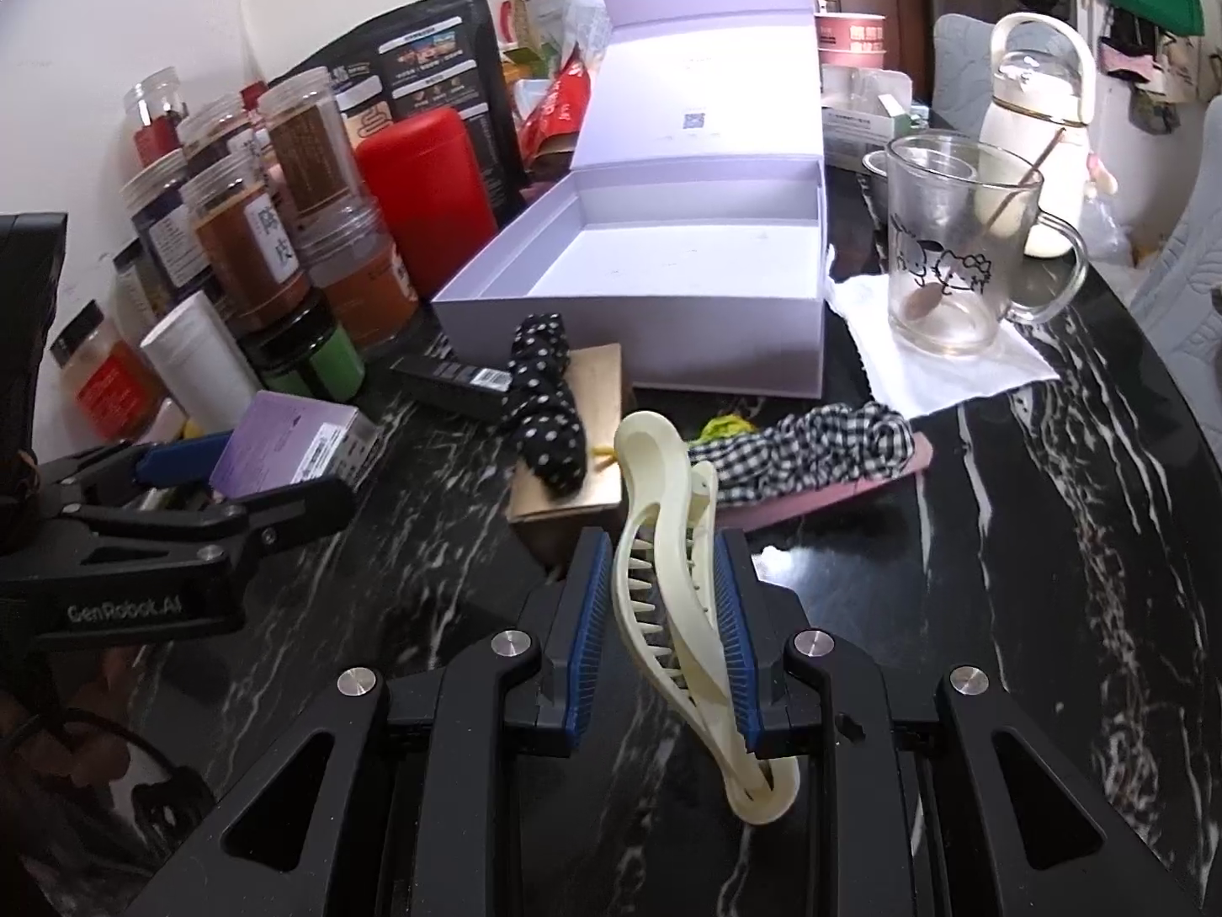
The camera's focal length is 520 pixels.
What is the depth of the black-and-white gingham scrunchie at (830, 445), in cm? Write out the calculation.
Physical size ≈ 2.9 cm
Opposite edges: (795, 415), (809, 489)
Size in the image = sqrt((809 - 795)^2 + (489 - 415)^2) = 75 px
Depth = focal length * physical size / size in the image = 520 * 2.9 / 75 = 20.1 cm
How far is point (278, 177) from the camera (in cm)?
28.5
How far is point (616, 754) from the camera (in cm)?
14.8
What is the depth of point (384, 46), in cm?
36.0
